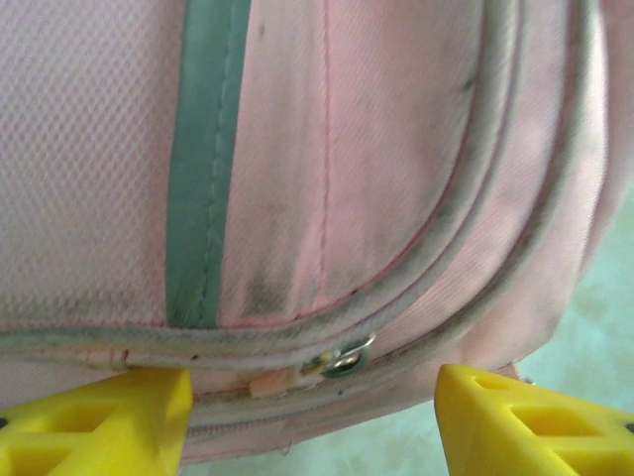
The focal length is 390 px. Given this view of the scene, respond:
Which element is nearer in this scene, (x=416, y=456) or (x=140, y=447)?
(x=140, y=447)

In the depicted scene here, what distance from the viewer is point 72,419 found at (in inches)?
2.83

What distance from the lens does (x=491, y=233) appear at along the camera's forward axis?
9.6cm

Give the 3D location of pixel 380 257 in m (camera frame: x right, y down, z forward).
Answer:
(0.015, 0.003, 0.081)

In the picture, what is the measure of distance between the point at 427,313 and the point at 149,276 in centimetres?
6.6

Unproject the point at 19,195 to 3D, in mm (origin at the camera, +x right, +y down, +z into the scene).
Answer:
(-49, -8, 65)

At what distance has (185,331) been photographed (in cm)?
7.4

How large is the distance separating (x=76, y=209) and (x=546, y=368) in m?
0.195

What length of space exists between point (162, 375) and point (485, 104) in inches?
3.65

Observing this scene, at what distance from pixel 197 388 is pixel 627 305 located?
0.193m

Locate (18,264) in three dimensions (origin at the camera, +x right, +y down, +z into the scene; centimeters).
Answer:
(-5.2, 0.4, 6.8)

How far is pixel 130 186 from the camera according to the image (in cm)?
6.6

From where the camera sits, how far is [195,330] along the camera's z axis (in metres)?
0.074

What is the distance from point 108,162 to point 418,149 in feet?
0.214

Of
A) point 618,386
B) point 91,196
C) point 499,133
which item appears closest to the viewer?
point 91,196

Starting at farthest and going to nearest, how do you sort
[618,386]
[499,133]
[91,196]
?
1. [618,386]
2. [499,133]
3. [91,196]

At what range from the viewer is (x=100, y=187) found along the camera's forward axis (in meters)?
0.065

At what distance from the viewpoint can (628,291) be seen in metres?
0.178

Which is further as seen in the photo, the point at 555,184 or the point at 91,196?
the point at 555,184

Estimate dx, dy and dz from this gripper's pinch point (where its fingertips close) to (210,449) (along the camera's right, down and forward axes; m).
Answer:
(-0.027, 0.020, 0.007)

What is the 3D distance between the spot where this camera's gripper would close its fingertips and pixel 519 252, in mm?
61

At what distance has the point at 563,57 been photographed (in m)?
0.094

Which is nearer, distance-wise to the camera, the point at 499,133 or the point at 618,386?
the point at 499,133

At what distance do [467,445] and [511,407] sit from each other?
0.046ft

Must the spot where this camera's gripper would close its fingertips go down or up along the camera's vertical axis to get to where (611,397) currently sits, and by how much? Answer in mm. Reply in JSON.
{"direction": "down", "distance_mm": 36}

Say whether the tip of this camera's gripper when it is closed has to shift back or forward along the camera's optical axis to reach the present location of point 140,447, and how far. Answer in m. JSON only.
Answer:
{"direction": "back", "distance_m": 0.025}

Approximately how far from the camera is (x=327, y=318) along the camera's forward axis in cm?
7.8
